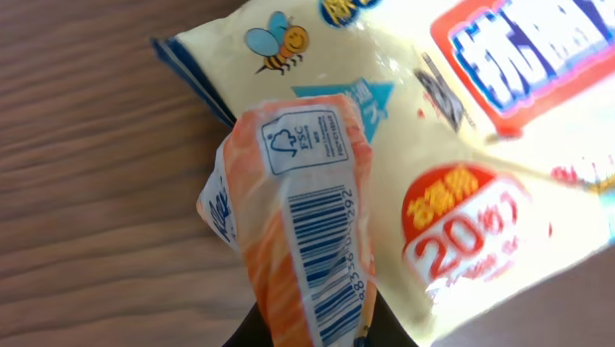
1. Tell me the distance from the viewpoint to pixel (122, 238). Tell me briefly.
The depth is 5.2 inches.
2. Pixel (6, 251) — depth? Tell me briefly.
Roughly 5.3 inches from the viewpoint.
3. Estimate how far from the lens pixel (290, 307) is. Tell me briefly.
Looks like 2.4 inches.
4. For the log: distance between pixel (14, 44) and pixel (309, 151)? Tell me briefly.
Straight line: 5.6 inches.
5. Range to pixel (14, 44)? Tell me briefly.
Looks like 5.1 inches.
6. For the log: distance between pixel (122, 238) and pixel (381, 68)? Tell me briefly.
My estimate is 4.7 inches.
